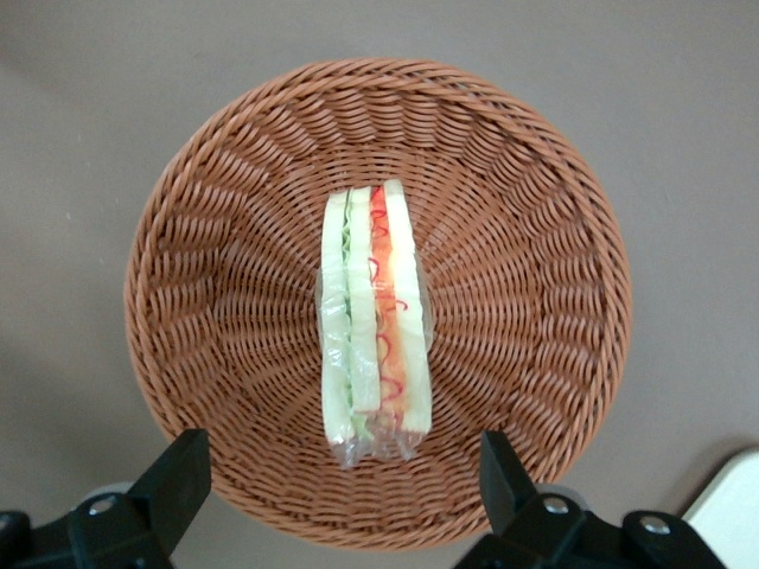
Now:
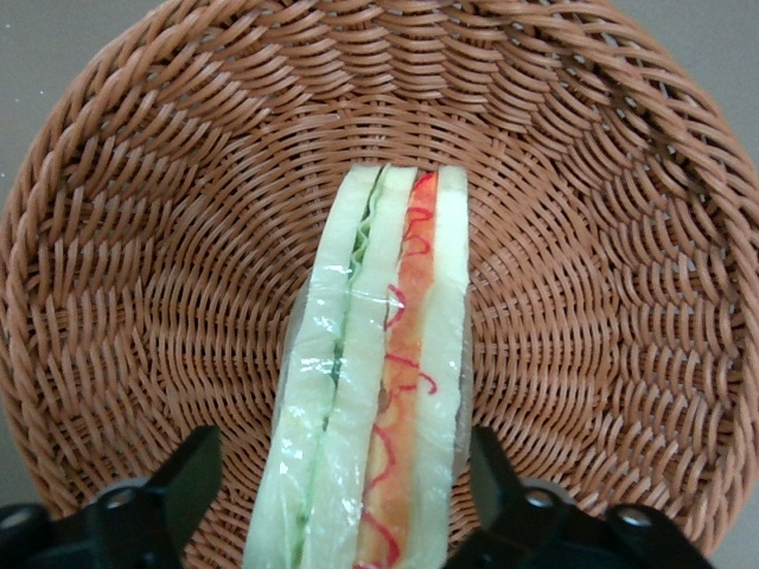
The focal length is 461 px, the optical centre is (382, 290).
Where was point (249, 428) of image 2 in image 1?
[304, 389]
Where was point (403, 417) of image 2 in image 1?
[391, 324]
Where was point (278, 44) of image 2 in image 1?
[267, 134]
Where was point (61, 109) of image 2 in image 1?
[150, 205]
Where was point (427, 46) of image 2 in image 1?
[356, 113]
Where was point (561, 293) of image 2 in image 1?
[486, 242]
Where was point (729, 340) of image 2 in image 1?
[587, 242]
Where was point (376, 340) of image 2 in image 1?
[368, 289]
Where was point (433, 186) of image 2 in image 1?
[382, 195]
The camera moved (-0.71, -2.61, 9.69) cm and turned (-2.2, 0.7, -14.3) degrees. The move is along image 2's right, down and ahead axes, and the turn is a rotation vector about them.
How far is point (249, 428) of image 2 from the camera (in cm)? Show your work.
Same point in image 1: (304, 389)
Lens distortion: small
Without the rotation = (304, 389) rotated by (2.2, -0.7, 14.3) degrees = (279, 348)
Parallax in y = 348 - 428 = -80 px
Pixels from centre = 348 - 290 = 58 px
Depth = (focal length · move down - pixels from centre · move ahead) / parallax = (461 · (-2.61) - 58 · 9.69) / (-80) = (-1203.21 - 562.02) / (-80) = -1765.23 / (-80) = 22.1 cm
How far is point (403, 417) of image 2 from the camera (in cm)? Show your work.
Same point in image 1: (391, 324)
Lens distortion: small
Without the rotation = (391, 324) rotated by (2.2, -0.7, 14.3) degrees = (379, 307)
Parallax in y = 307 - 417 = -110 px
Pixels from centre = 307 - 290 = 17 px
Depth = (focal length · move down - pixels from centre · move ahead) / parallax = (461 · (-2.61) - 17 · 9.69) / (-110) = (-1203.21 - 164.73) / (-110) = -1367.94 / (-110) = 12.4 cm
